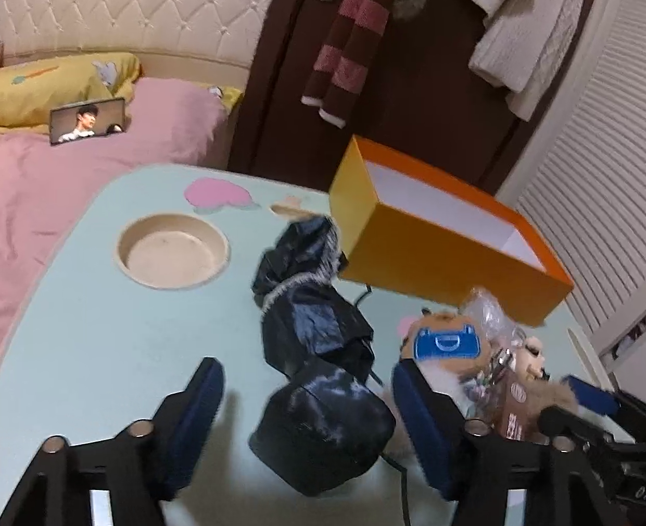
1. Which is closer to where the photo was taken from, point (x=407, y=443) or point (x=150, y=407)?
It's point (x=150, y=407).
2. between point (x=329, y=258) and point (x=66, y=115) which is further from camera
Point (x=66, y=115) is the more distant one.
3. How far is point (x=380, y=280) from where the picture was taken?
The depth is 23.3 cm.
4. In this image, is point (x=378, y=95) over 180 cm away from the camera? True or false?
false
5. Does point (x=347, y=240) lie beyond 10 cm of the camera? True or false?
true
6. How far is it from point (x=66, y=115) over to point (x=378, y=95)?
Around 72.1 cm, point to point.
